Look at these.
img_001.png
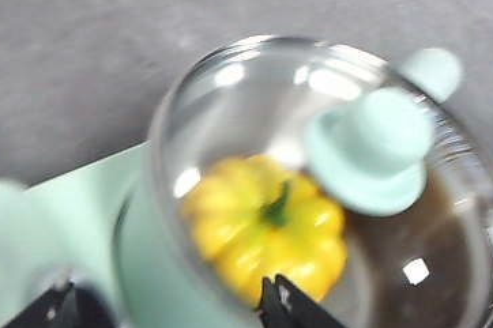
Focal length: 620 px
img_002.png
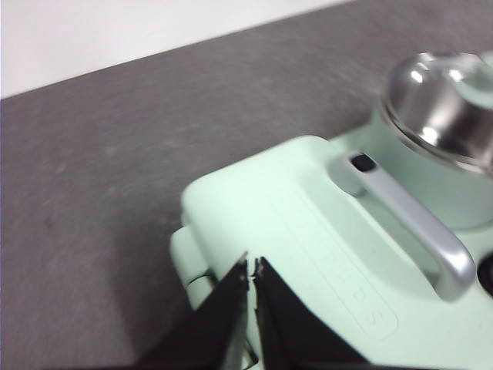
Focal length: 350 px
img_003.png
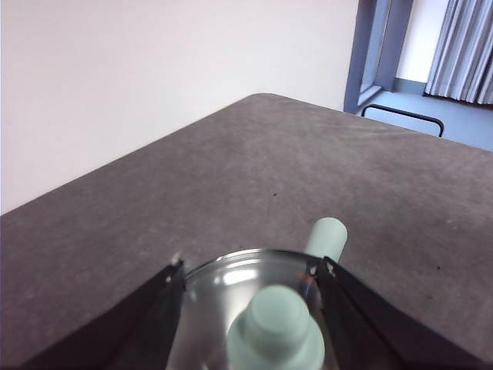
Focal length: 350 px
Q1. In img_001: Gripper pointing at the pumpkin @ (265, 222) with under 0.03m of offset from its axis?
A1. no

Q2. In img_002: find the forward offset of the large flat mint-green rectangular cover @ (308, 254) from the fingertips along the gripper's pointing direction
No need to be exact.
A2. ~0.13m

